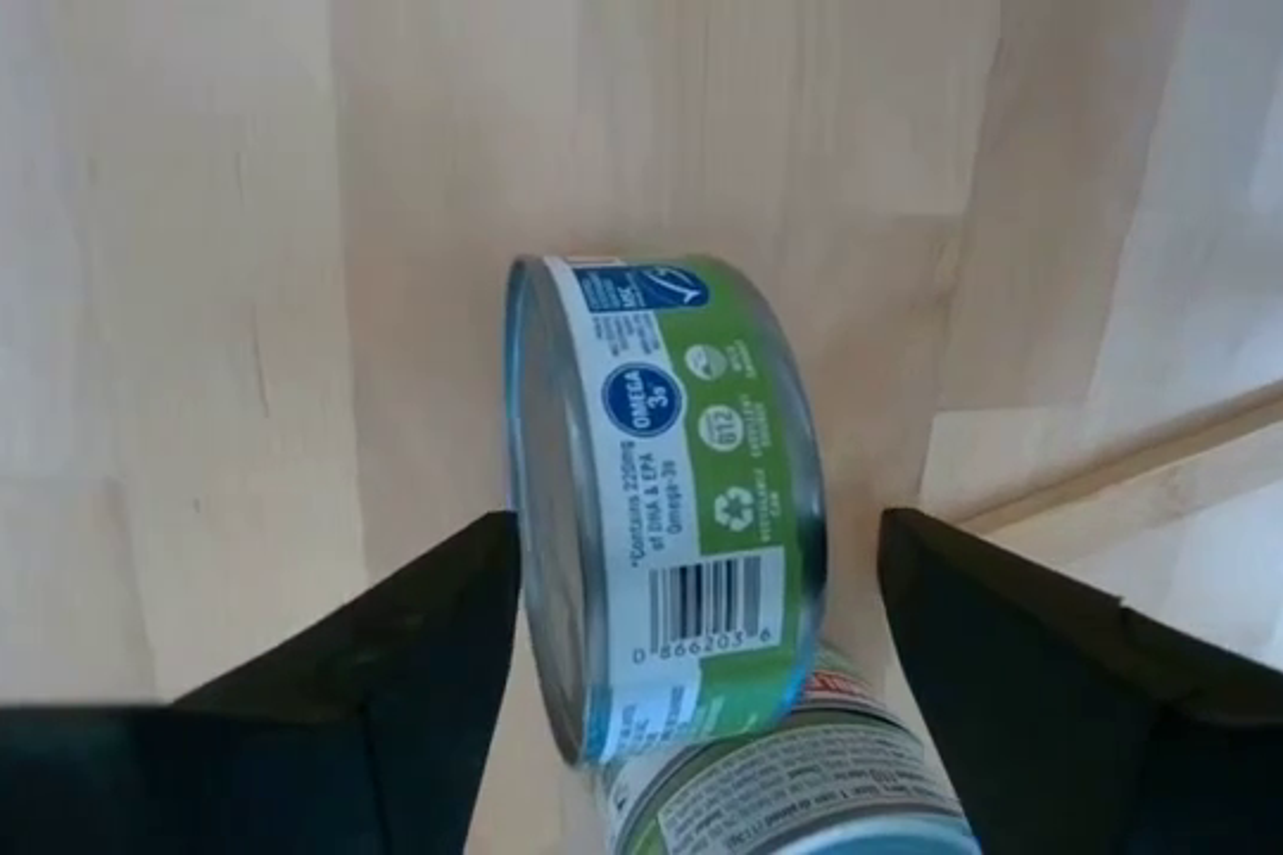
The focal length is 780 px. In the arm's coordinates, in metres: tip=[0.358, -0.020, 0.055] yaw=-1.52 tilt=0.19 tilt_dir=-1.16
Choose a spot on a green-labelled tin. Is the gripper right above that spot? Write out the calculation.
Green-labelled tin: pixel (664, 466)
Going straight down, the gripper lands at: (692, 558)
Offset right in the picture ≈ -0.007 m
Offset up in the picture ≈ 0.018 m
Picture right, in the arm's axes = (cos(yaw), sin(yaw)) = (cos(-1.52), sin(-1.52)) = (0.051, -0.999)
Picture up, in the arm's axes = (-sin(yaw), cos(yaw)) = (0.999, 0.051)
Move = offset right * picture right + offset up * picture up = -0.007 * (0.051, -0.999) + 0.018 * (0.999, 0.051) = (0.018, 0.008) m
Goal = tip + move = (0.358, -0.020) + (0.018, 0.008) = (0.376, -0.012) m
Length of the move = sqrt(0.018^2 + 0.008^2) = 0.01970 m
Lined up (within 0.02 m)? 0.01970 < 0.02, so yes
